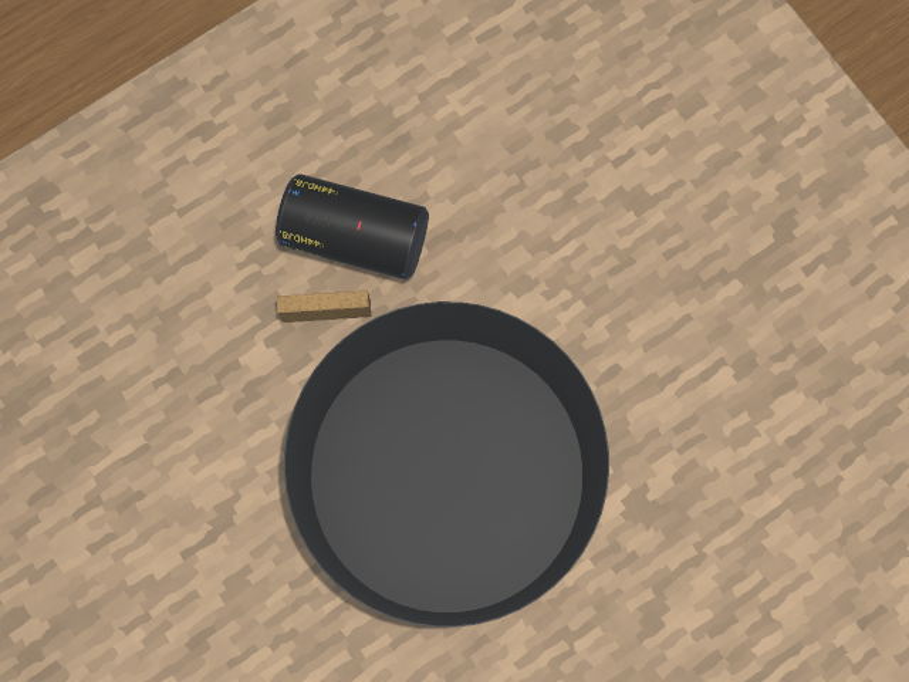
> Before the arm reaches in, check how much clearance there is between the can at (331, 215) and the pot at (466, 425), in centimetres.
4.8 centimeters.
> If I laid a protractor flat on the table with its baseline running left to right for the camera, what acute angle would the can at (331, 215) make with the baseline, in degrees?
15°.
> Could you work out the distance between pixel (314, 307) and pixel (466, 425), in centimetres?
16.6 centimeters.
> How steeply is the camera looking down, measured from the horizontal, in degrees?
78°.
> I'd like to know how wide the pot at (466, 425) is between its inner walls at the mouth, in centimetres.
24.7 centimeters.
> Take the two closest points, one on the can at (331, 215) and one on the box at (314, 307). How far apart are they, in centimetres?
2.0 centimeters.
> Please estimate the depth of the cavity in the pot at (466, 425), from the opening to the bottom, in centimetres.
11.5 centimeters.
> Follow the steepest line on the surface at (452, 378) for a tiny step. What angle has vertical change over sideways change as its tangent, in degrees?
0°.
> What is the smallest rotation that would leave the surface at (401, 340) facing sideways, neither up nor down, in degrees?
5°.
